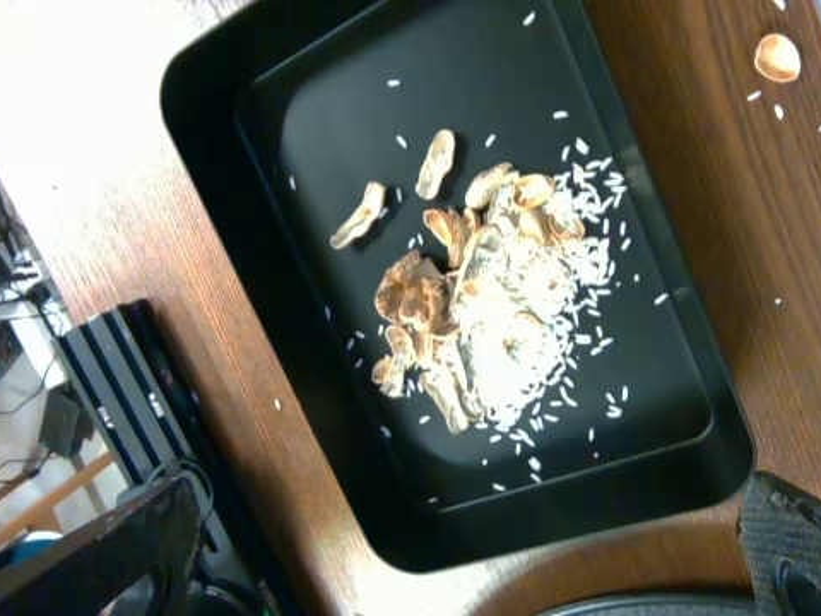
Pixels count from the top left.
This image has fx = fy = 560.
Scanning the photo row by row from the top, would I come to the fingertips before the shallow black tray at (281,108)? no
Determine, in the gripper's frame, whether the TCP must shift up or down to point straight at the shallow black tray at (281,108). up
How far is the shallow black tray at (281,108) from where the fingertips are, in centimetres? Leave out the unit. 24.7
